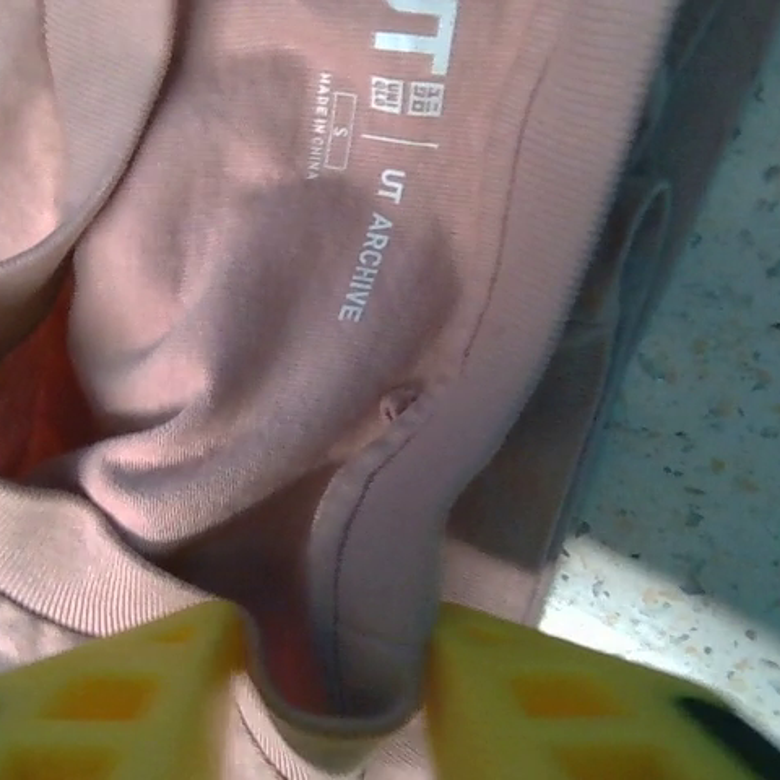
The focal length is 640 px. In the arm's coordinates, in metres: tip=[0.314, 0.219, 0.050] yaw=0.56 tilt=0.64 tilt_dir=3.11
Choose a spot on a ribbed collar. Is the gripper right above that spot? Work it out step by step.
Ribbed collar: pixel (5, 537)
Going straight down, the gripper lands at: (325, 632)
Error right in the image ≈ -0.049 m
Error up in the image ≈ 0.011 m
Image right, in the arm's axes = (cos(yaw), sin(yaw)) = (cos(0.56), sin(0.56)) = (0.847, 0.531)
Image up, in the arm's axes = (-sin(yaw), cos(yaw)) = (-0.531, 0.847)
Move = error right × image right + error up × image up = -0.049 × (0.847, 0.531) + 0.011 × (-0.531, 0.847) = (-0.047, -0.017) m
Goal = tip + move = (0.314, 0.219) + (-0.047, -0.017) = (0.267, 0.202) m
Length of the move = √((-0.047)² + (-0.017)²) = 0.050 m
Lined up (within 0.02 m)? 0.050 ≥ 0.02, so no
